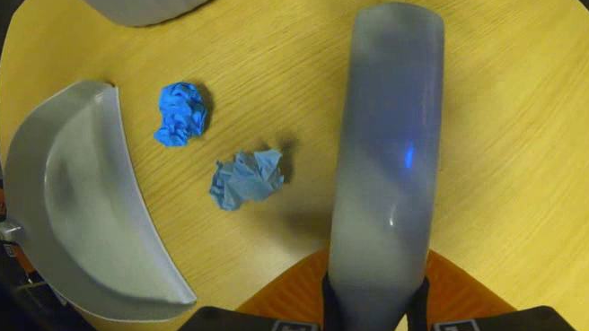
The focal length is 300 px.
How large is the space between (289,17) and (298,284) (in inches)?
7.75

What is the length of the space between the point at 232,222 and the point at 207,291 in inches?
2.97

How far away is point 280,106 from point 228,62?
0.188 feet

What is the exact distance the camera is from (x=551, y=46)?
0.499 feet

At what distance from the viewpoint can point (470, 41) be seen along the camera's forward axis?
16.7 centimetres

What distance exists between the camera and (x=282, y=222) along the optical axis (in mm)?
193

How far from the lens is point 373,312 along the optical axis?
9.7 centimetres

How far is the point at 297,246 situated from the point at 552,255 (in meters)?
0.21

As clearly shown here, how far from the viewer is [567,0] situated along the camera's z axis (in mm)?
143

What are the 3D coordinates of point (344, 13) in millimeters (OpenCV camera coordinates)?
(32, -128, 183)

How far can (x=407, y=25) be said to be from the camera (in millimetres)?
80

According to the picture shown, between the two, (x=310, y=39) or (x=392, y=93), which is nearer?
(x=392, y=93)

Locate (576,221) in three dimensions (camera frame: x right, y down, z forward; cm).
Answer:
(23.2, 7.0, 15.3)

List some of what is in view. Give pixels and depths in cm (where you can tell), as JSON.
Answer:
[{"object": "pale blue ball", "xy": [247, 178]}, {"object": "dark blue ball", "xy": [181, 113], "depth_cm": 17.8}, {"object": "dustpan", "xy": [77, 203]}, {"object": "grey broom", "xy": [386, 152], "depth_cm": 8.6}]

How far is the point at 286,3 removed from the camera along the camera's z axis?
190 millimetres

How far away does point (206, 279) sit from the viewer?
0.20 m

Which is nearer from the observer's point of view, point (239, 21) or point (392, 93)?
point (392, 93)
